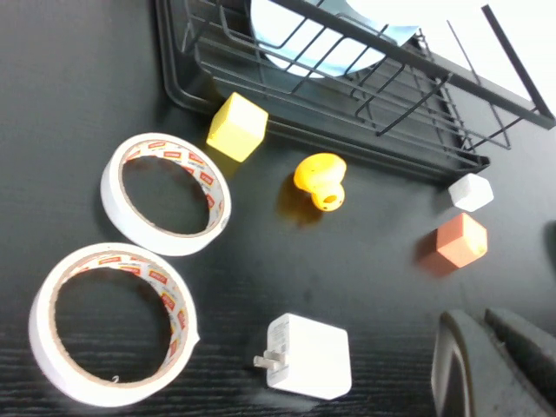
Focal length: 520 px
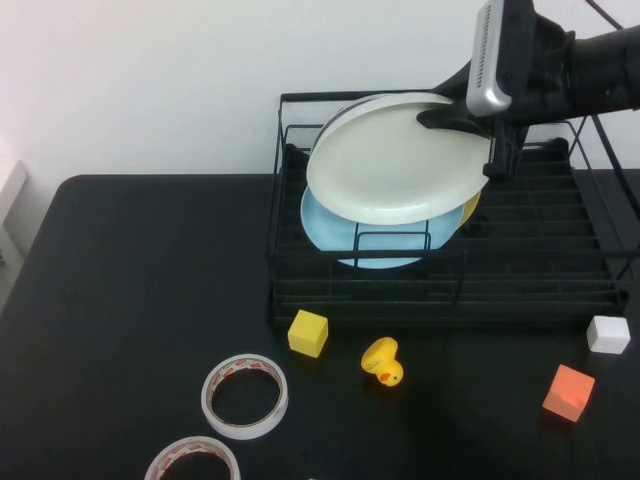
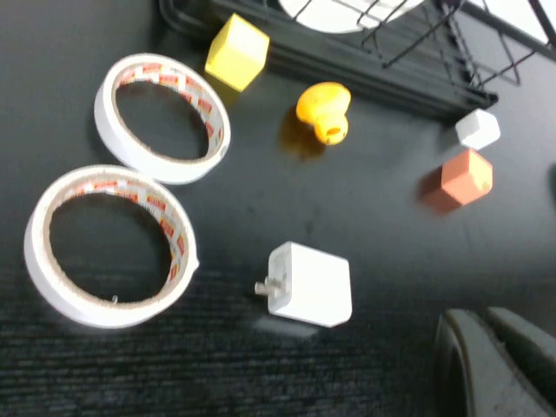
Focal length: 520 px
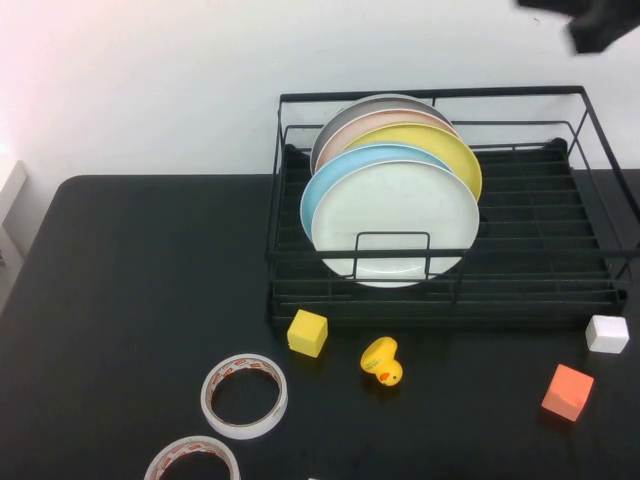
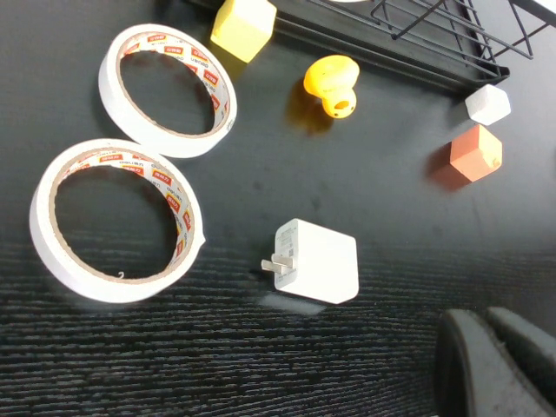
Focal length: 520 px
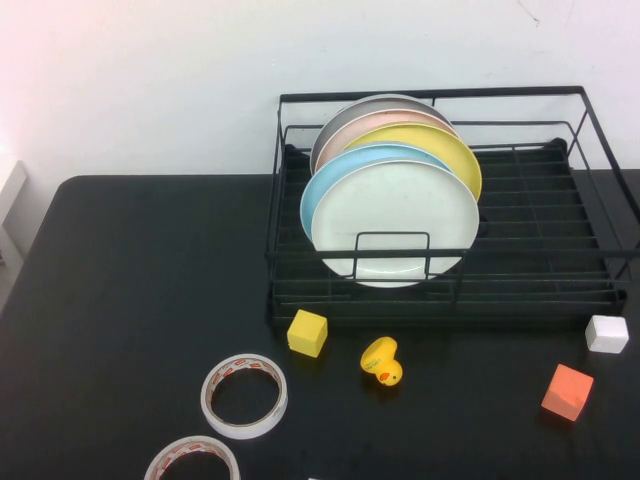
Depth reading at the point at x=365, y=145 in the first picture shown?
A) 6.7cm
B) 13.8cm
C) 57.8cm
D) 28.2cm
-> C
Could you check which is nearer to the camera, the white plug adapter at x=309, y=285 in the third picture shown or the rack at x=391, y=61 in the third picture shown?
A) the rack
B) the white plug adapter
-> B
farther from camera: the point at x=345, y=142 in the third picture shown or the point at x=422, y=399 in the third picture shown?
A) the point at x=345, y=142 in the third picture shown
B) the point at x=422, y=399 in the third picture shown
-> A
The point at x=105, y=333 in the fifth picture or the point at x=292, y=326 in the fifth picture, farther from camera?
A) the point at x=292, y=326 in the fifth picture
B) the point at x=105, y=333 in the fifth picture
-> A
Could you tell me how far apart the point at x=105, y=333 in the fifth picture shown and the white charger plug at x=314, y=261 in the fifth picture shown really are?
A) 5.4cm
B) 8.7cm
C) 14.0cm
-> C
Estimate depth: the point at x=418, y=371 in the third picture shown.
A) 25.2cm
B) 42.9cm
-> B
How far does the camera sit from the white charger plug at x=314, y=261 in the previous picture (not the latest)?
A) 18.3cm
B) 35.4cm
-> B
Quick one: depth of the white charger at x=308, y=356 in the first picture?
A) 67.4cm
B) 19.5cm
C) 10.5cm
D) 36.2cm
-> D
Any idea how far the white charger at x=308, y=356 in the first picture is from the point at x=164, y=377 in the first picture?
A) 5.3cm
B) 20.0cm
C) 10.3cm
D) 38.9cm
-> C
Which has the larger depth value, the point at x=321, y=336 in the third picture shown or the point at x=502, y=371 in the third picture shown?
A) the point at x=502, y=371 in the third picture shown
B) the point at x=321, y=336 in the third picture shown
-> B
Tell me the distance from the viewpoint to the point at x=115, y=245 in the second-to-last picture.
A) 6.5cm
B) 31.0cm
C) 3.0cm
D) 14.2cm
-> B
